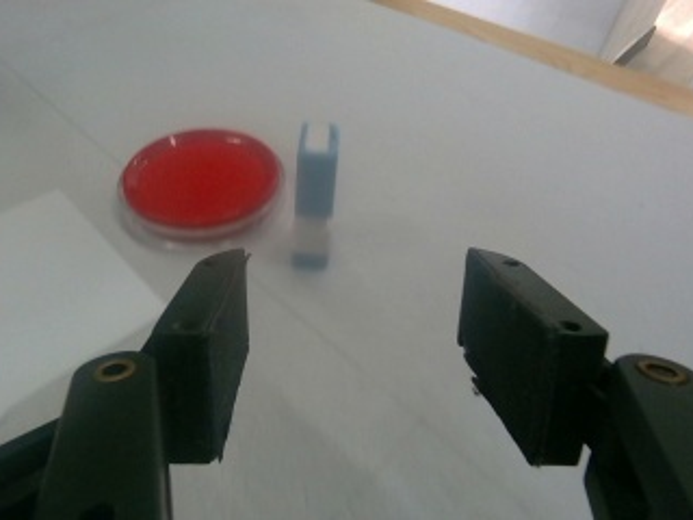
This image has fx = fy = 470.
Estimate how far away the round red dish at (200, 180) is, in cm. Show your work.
Real size ≈ 7.6 cm
Edges: (120, 184), (280, 184)
Size in the image = 280 - 120 = 160 px
Distance = focal length * real size / size in the image = 470 * 7.6 / 160 = 22.3 cm
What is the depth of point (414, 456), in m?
0.15
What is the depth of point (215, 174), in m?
0.23
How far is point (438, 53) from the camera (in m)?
0.36
